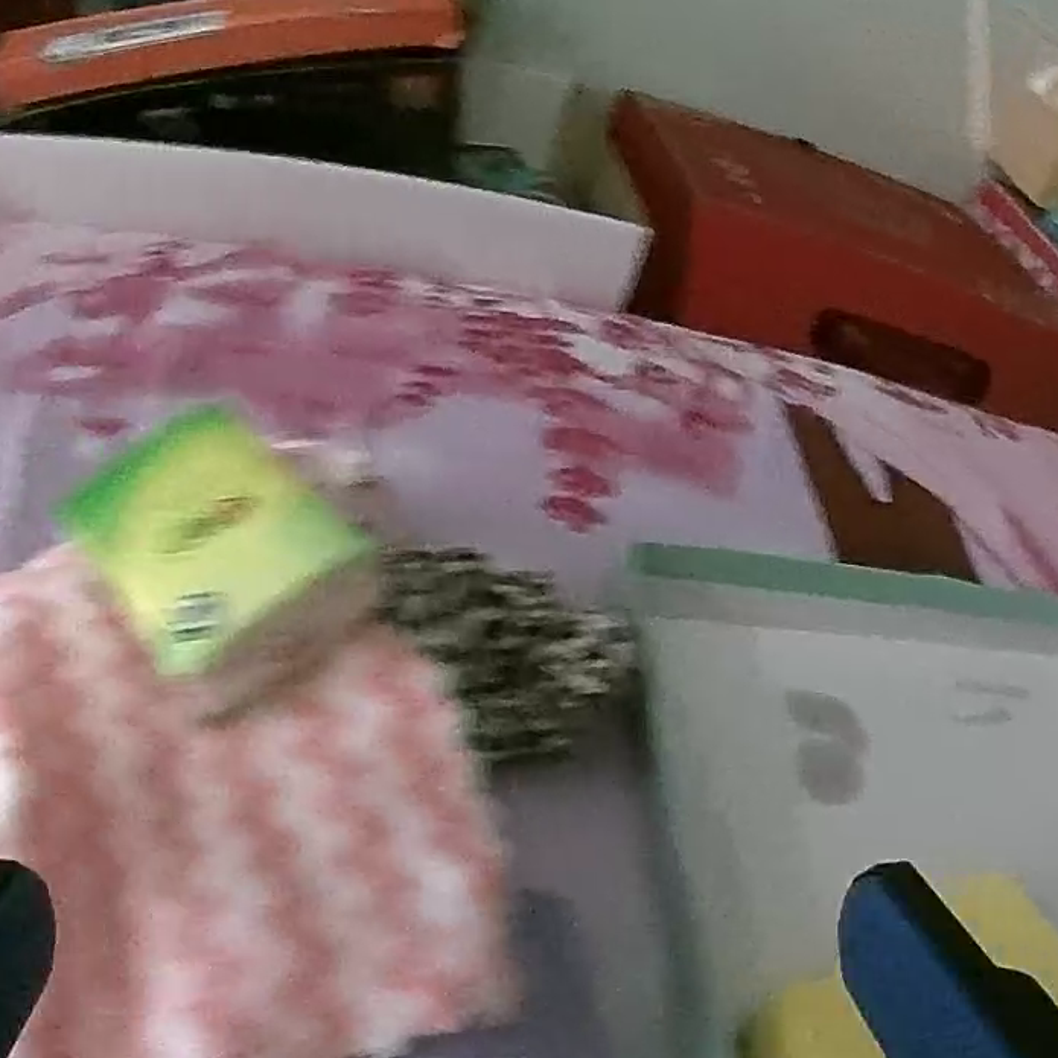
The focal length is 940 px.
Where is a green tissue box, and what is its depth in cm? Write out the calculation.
Location: (218, 547)
Edges: (134, 632), (309, 481)
Size in pixels = sqrt((309 - 134)^2 + (632 - 481)^2) = 231 px
Physical size ≈ 4.8 cm
Depth = focal length * physical size / size in pixels = 940 * 4.8 / 231 = 19.5 cm
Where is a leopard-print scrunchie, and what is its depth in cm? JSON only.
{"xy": [522, 646], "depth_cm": 23.5}
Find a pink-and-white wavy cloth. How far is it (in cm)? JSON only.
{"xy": [247, 863], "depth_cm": 16.2}
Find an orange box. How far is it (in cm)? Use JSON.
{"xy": [218, 35], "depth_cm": 36.4}
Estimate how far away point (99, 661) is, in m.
0.186
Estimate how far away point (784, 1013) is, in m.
0.177
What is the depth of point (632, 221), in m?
0.461
